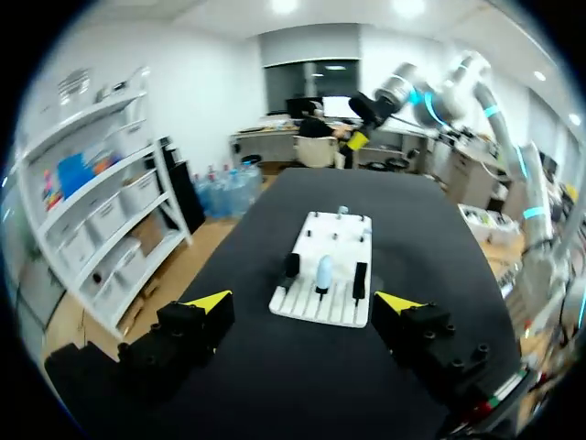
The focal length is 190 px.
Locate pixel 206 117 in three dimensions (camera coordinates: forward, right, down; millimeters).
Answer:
(1929, -1192, -1324)

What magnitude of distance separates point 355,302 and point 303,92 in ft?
10.34

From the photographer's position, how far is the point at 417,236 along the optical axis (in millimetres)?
410

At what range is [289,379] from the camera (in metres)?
0.20

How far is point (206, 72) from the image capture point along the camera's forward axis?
1661 mm

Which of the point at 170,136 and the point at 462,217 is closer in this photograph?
the point at 462,217

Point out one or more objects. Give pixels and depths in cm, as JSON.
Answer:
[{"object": "flat white board", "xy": [322, 276], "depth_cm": 28.6}]

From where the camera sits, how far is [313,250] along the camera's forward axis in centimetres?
39.6

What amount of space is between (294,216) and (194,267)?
128.3cm

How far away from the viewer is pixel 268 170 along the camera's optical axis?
294.6 centimetres

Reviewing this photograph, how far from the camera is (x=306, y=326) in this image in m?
0.26

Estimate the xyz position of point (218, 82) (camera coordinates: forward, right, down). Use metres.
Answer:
(1.906, -1.132, -1.920)

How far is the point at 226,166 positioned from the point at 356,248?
193.1 centimetres

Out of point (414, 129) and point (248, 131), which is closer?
point (414, 129)

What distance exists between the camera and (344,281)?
1.063 feet

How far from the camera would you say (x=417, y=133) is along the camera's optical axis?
1.92 metres

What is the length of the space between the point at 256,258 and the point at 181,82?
2.30m

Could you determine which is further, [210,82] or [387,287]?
[210,82]
